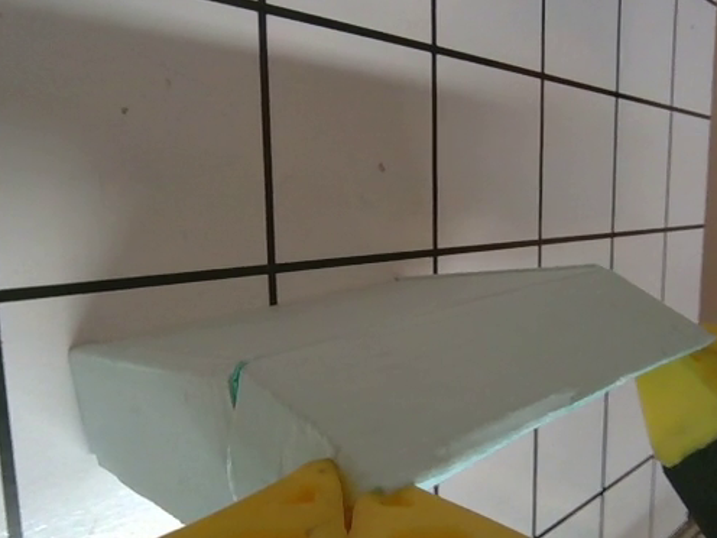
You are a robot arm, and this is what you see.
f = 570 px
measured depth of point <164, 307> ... 7.8 inches
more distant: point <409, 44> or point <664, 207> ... point <664, 207>
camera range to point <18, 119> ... 6.5 inches
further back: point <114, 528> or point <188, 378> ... point <114, 528>
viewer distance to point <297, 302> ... 9.3 inches
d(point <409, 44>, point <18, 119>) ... 7.0 inches
